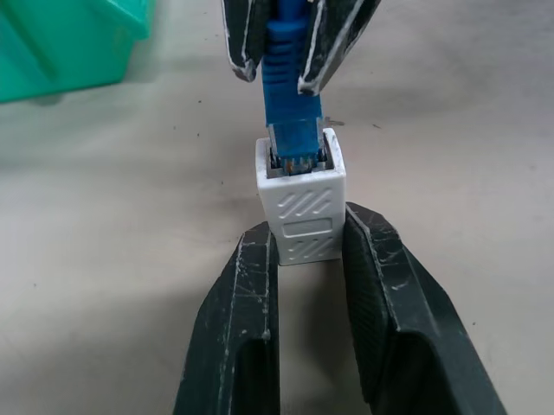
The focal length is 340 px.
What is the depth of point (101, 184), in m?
0.13
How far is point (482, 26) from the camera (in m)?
0.15
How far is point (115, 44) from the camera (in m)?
0.15
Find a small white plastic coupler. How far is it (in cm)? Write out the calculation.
Position in the image: (300, 210)
Endpoints: (262, 204), (344, 191)
Size in pixels = sqrt((344 - 262)^2 + (204 - 191)^2) = 83 px
True size ≈ 2.0 cm
Depth = focal length * true size / size in pixels = 340 * 2.0 / 83 = 8.2 cm
